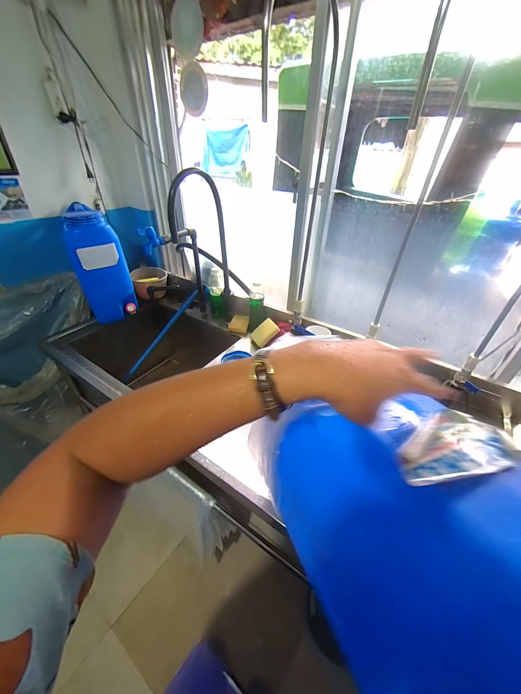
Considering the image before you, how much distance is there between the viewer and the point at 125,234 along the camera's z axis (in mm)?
1253

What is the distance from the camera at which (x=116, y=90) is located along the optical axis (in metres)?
1.00

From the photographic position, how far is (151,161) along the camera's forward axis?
1124mm

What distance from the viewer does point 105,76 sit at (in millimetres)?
969

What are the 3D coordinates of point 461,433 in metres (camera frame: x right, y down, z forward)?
(0.196, 0.085, 0.259)

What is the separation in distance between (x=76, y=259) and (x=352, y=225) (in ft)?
3.08

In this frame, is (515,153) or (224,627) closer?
(224,627)

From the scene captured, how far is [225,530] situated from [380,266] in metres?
1.12

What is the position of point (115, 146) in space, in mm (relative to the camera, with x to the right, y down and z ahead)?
(-644, -890, 1180)

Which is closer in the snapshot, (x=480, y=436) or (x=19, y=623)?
(x=19, y=623)

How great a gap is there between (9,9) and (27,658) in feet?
4.77

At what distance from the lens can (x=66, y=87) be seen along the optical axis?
0.93 m

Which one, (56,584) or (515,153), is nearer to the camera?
(56,584)

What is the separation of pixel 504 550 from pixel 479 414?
29.92 inches

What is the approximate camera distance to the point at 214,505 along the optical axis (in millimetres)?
834

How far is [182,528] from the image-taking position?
1222 mm

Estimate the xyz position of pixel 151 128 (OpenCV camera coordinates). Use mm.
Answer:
(-438, -880, 1070)

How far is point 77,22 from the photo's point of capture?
2.842 feet

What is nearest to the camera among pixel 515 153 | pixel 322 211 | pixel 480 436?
pixel 480 436

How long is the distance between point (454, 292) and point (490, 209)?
70.07 inches

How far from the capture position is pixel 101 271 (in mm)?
998

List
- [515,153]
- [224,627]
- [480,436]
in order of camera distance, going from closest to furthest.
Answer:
[480,436] → [224,627] → [515,153]

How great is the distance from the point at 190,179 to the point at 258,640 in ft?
9.70
